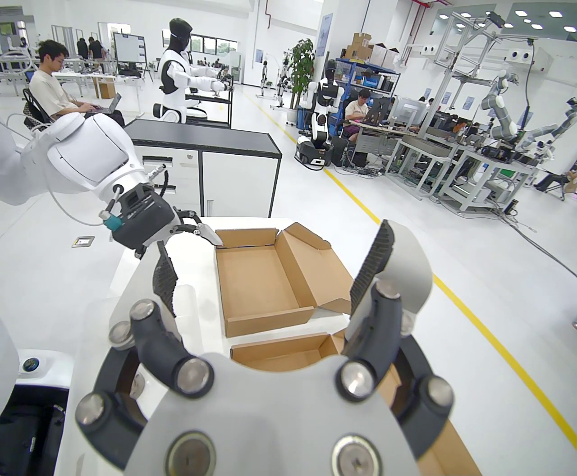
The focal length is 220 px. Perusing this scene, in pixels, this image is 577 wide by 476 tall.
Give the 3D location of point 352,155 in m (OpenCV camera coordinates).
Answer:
(1.314, -1.323, 3.769)

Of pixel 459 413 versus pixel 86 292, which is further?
pixel 86 292

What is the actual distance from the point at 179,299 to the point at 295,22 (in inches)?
293.36

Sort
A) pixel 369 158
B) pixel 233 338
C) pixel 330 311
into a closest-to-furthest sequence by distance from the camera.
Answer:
pixel 233 338 → pixel 330 311 → pixel 369 158

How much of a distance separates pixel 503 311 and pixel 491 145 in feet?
9.348

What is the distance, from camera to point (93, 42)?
14.133 feet

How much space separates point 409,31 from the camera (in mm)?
5196

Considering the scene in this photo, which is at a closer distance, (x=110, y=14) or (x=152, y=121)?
(x=152, y=121)

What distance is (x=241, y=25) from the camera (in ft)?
17.402

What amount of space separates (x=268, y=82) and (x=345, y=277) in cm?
685.8

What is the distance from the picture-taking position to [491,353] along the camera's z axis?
136.2 centimetres

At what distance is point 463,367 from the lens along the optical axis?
1.256 m

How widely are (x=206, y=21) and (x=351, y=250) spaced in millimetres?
6625

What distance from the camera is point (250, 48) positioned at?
18.412 feet

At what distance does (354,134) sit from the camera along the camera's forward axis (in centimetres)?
379.5

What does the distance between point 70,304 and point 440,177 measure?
4.628m

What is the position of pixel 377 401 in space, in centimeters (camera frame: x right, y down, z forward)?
(2.6, 4.5, 5.4)

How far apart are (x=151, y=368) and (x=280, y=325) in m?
0.490

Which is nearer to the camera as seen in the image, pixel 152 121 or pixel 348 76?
pixel 152 121

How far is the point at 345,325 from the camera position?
1.863 feet

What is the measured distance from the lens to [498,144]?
297.6 centimetres

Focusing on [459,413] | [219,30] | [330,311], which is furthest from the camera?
[219,30]

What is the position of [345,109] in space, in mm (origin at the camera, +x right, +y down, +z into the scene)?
(1183, -2107, 3708)
